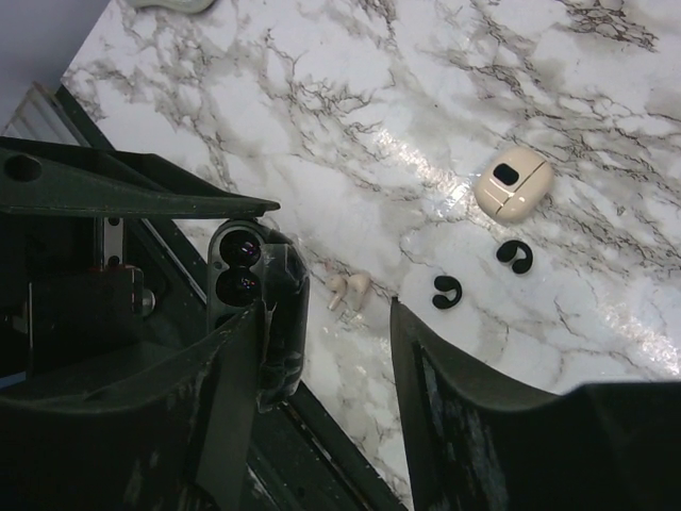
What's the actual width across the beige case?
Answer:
~54 mm.
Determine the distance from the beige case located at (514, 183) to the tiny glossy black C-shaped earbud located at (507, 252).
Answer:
~51 mm.
